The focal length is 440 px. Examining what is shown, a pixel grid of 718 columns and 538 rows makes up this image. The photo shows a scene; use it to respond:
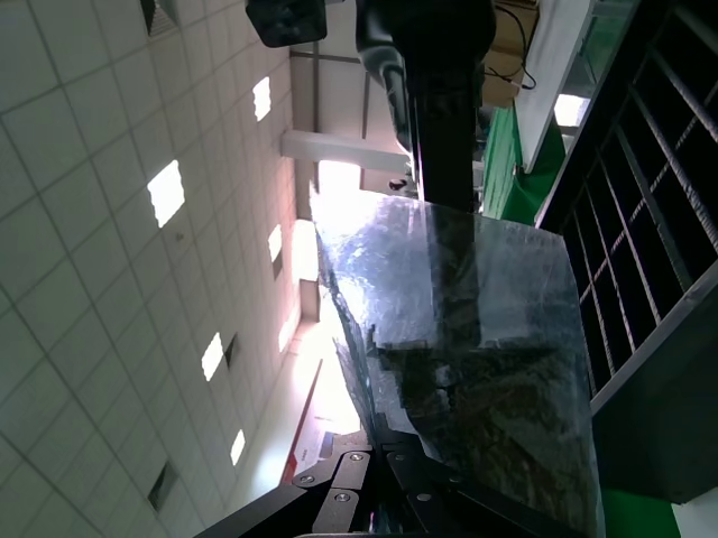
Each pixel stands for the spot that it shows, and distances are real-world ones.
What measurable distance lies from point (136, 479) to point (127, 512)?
0.357 metres

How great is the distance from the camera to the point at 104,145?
12.274ft

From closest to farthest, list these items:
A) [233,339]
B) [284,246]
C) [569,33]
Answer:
[569,33] → [233,339] → [284,246]

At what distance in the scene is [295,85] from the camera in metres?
7.895

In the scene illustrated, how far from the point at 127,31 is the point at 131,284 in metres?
2.311

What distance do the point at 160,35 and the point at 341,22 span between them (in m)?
3.729

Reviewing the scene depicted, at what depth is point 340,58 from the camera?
24.453ft

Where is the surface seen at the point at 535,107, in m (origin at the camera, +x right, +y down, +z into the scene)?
(0.655, -0.585, 1.595)

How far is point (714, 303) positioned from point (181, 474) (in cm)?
685.9

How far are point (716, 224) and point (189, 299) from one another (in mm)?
5727

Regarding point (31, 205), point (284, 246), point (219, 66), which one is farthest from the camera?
point (284, 246)

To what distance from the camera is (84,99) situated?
3.457 m

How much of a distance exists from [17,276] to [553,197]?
3.686m

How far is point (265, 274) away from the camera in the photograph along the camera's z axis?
8.005m

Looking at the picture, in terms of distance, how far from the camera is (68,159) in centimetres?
339.8

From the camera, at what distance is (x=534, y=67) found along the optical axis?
171.9 cm

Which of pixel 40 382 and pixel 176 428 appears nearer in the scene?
pixel 40 382

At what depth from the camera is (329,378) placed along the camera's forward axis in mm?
9565

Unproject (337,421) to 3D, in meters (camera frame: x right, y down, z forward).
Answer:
(-0.384, 3.146, 8.926)

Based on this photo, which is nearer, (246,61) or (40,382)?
(40,382)

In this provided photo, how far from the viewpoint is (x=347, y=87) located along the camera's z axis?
25.409ft

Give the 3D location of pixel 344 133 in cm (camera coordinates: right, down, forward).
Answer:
(-20.7, -249.8, 825.0)

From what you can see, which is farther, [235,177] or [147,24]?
[235,177]
